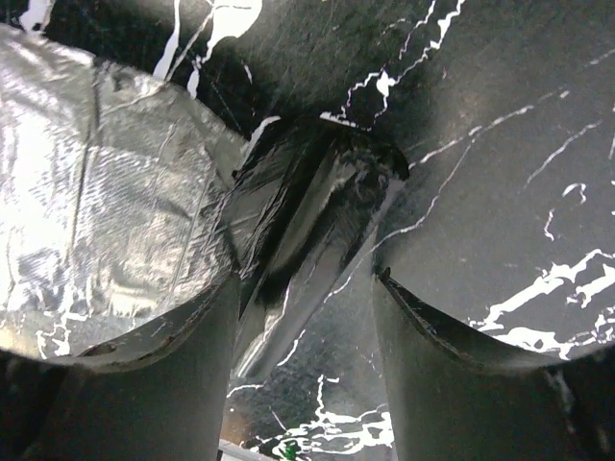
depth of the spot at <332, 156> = 11.3 cm.
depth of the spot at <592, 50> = 9.6 cm.
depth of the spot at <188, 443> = 8.5 cm.
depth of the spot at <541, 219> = 12.9 cm.
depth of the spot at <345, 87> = 10.9 cm.
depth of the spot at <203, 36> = 10.4 cm.
